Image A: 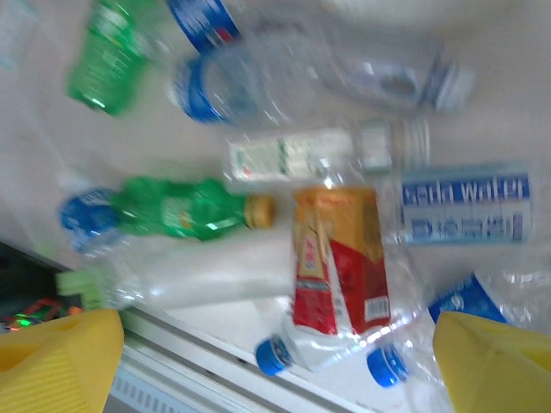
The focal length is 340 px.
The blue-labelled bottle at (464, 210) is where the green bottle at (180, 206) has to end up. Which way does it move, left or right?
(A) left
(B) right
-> B
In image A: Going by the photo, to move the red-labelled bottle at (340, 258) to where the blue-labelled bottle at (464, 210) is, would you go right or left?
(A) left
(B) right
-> B
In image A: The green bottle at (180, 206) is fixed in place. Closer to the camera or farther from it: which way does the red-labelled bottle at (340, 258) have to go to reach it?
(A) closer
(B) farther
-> B
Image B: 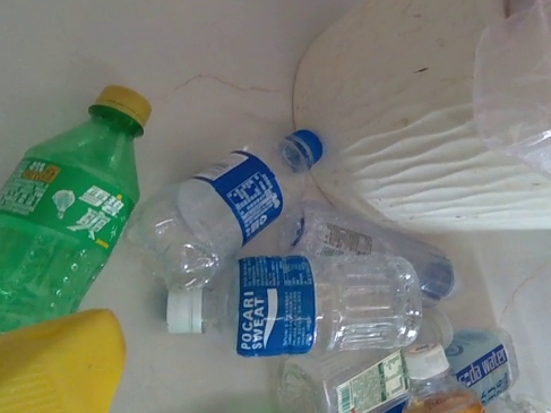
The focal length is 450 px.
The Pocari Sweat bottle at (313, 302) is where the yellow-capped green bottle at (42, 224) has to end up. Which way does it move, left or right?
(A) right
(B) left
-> A
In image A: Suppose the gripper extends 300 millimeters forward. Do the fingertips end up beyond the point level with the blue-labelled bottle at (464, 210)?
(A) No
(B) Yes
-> B
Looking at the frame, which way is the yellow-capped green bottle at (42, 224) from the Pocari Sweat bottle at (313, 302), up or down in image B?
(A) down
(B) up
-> B
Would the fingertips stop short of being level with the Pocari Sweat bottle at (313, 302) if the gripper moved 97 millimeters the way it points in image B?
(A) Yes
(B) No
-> A
